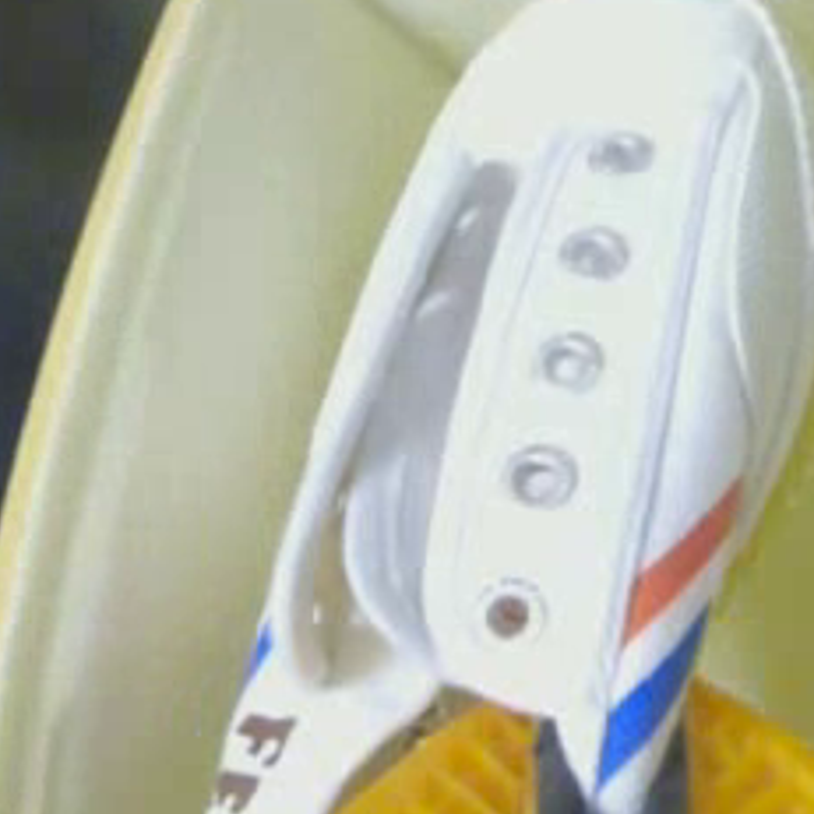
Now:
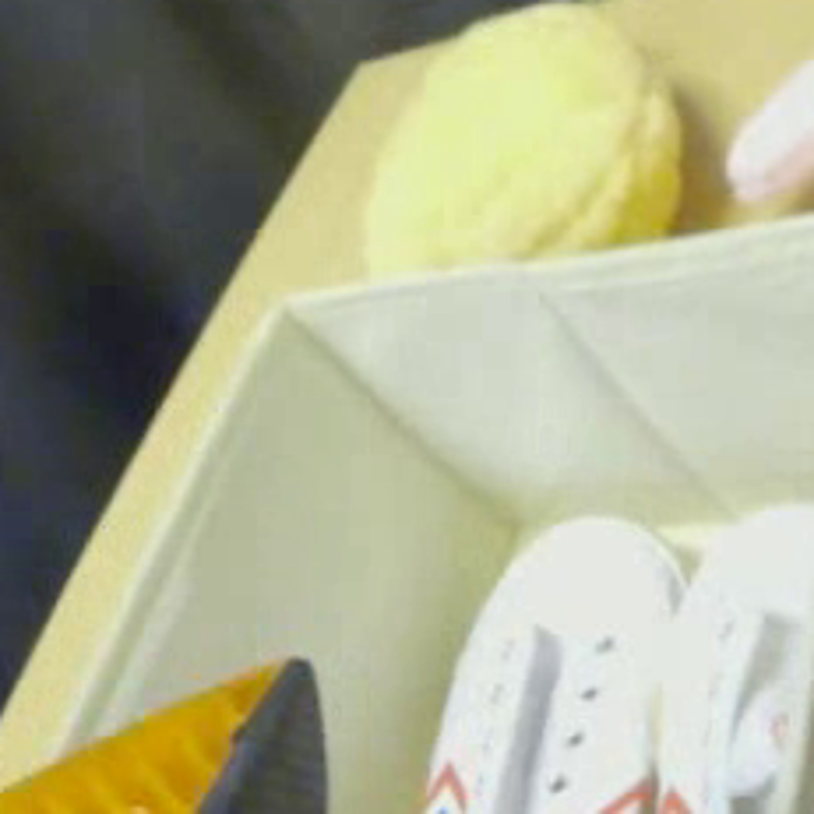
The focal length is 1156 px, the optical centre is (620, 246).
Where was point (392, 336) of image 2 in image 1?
out of view
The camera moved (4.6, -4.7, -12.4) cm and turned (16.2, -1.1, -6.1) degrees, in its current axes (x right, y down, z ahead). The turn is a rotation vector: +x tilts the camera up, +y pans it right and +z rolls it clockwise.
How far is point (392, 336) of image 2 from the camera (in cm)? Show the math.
Match in image 1: out of view, so can't triangulate
Depth ≈ 35.5 cm
